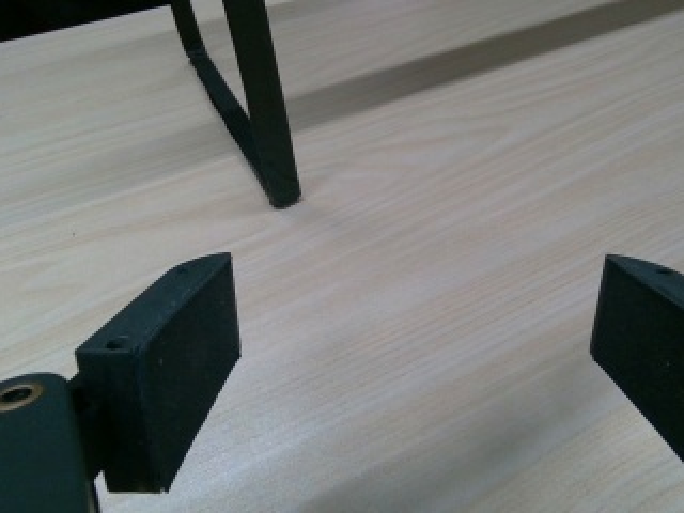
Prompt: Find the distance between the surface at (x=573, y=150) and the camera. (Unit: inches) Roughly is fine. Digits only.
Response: 7

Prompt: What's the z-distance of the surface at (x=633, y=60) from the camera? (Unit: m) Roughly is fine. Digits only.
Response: 0.21

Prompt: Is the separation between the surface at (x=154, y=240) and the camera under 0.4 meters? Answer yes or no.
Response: Yes

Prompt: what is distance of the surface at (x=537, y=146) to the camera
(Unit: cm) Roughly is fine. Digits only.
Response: 17

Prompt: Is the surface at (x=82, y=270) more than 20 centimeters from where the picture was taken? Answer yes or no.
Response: No

